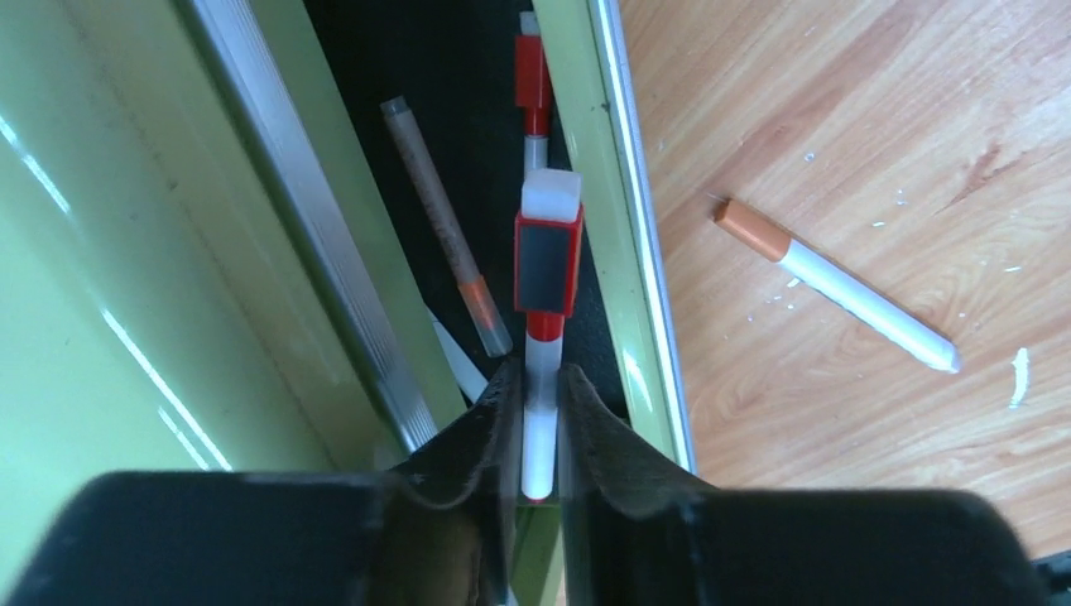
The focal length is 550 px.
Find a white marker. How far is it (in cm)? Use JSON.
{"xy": [738, 220], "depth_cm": 22.4}
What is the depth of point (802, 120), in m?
0.20
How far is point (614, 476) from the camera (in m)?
0.07
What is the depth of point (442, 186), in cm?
22.7
